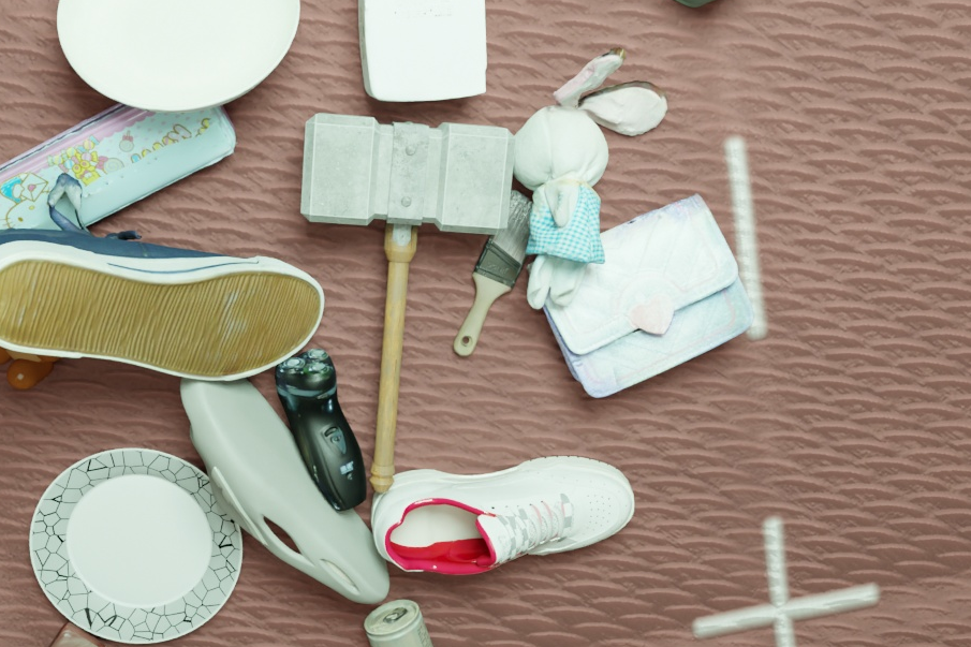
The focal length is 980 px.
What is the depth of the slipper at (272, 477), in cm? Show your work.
Opposite edges: (185, 379), (366, 603)
True size across the line of sight: about 24.9 cm
Size in the image = sqrt((366 - 185)^2 + (603 - 379)^2) = 288 px
Depth = focal length * true size / size in the image = 980 * 24.9 / 288 = 84.7 cm
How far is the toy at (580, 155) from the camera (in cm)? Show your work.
Opposite edges: (623, 55), (528, 287)
True size across the line of sight: about 20.5 cm
Size in the image = sqrt((623 - 528)^2 + (287 - 55)^2) = 251 px
Depth = focal length * true size / size in the image = 980 * 20.5 / 251 = 80.0 cm
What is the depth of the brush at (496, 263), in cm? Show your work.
Opposite edges: (529, 198), (460, 355)
True size across the line of sight: about 14.9 cm
Size in the image = sqrt((529 - 460)^2 + (355 - 198)^2) = 171 px
Depth = focal length * true size / size in the image = 980 * 14.9 / 171 = 85.4 cm
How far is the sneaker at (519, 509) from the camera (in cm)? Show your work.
Opposite edges: (371, 529), (635, 504)
True size across the line of sight: about 23.0 cm
Size in the image = sqrt((635 - 371)^2 + (529 - 504)^2) = 265 px
Depth = focal length * true size / size in the image = 980 * 23.0 / 265 = 85.1 cm
